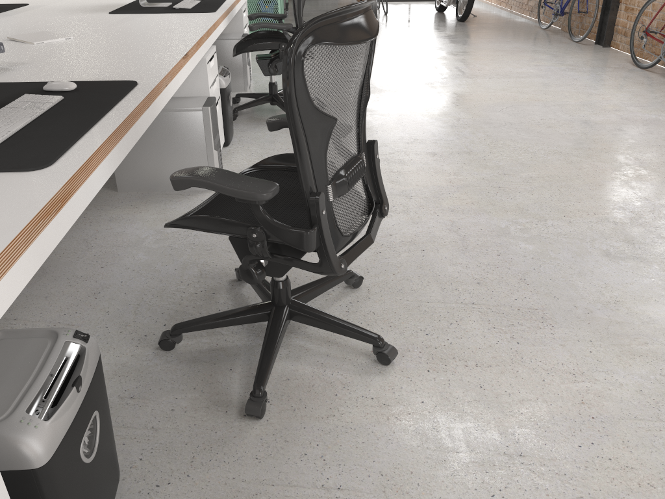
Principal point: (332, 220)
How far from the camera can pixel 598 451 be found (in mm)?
1530

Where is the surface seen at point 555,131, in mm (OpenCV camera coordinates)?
(1538, -612, 3965)

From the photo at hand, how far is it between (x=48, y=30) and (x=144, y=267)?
161cm

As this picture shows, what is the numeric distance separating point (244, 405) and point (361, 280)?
0.73m

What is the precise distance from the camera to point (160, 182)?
3060mm

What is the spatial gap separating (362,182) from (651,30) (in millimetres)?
5055

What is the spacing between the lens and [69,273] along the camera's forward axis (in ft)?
7.69

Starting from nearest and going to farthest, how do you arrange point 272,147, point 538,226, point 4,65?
point 4,65, point 538,226, point 272,147

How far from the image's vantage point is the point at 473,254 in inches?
97.1

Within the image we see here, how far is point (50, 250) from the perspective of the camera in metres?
1.13

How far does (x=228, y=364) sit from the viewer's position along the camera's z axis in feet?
6.06

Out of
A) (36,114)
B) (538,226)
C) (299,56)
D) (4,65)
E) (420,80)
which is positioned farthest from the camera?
(420,80)

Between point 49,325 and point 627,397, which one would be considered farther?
point 49,325

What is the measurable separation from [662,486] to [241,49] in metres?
3.79

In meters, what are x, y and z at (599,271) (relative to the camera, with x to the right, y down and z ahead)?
(1.09, 0.21, 2.34)

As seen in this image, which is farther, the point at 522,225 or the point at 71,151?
the point at 522,225

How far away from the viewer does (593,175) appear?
3258mm

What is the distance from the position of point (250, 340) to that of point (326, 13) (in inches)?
44.5

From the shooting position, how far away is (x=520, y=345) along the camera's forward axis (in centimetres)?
192

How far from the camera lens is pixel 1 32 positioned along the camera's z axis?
306 centimetres

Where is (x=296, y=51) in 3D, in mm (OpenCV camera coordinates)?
(-79, -368, 1254)

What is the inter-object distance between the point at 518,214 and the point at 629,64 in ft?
13.4

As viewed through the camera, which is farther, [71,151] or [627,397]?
[627,397]
